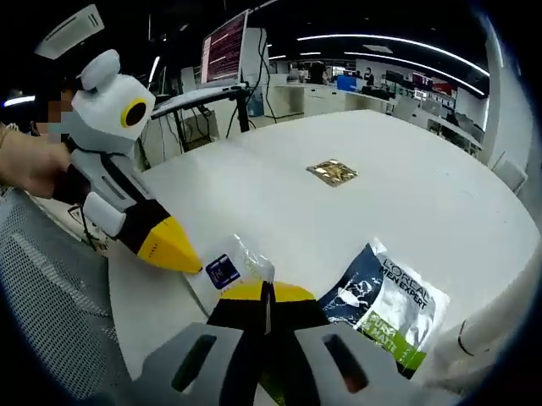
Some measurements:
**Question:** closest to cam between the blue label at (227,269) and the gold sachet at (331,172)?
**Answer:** blue label

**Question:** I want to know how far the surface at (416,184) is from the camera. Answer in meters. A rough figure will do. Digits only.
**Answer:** 0.23

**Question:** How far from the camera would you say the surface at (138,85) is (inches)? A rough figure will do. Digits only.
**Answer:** 3

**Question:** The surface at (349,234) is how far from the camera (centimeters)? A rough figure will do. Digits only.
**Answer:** 17

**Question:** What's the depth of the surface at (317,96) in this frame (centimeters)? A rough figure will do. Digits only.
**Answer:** 231

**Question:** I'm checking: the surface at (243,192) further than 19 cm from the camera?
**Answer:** Yes.

